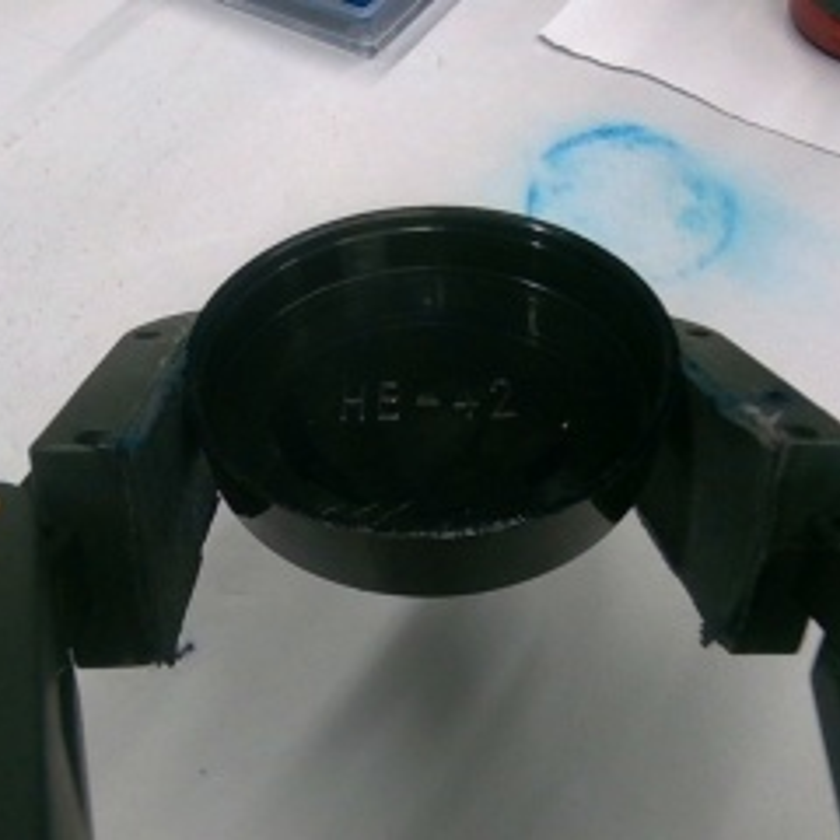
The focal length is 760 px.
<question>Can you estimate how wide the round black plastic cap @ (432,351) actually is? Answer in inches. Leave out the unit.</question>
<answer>2.2</answer>
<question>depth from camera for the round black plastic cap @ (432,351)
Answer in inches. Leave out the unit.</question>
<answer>4.2</answer>
